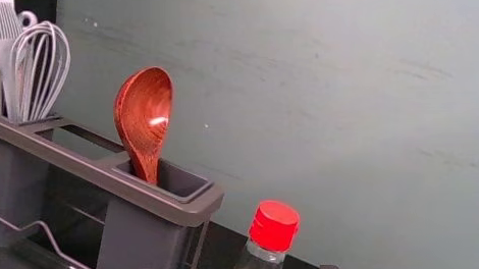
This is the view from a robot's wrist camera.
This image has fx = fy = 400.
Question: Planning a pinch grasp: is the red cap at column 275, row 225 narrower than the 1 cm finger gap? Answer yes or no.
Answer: No

